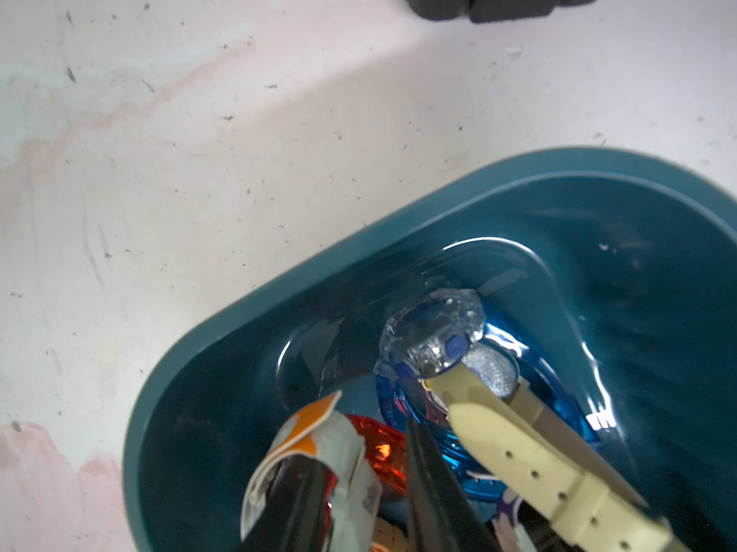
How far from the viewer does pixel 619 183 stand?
63 millimetres

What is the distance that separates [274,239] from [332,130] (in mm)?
50

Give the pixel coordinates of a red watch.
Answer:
(383, 452)

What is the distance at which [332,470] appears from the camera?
0.243 ft

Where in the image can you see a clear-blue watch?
(432,329)

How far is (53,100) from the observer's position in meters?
0.14

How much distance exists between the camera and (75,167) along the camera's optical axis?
14.0 centimetres

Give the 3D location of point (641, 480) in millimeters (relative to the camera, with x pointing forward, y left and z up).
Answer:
(133, -115, -80)

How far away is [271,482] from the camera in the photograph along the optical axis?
0.08m

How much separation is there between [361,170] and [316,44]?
50mm

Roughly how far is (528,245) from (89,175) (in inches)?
7.65

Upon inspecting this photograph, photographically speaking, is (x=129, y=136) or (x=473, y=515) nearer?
(x=473, y=515)

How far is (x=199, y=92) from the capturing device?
13.0cm

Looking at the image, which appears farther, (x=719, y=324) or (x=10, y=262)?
(x=10, y=262)

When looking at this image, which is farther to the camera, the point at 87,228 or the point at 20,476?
the point at 20,476

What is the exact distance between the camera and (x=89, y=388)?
155 mm

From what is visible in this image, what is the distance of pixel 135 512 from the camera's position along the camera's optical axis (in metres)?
0.08

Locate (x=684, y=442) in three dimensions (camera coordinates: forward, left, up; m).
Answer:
(0.110, -0.110, -0.054)

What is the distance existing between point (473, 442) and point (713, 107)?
14.6cm
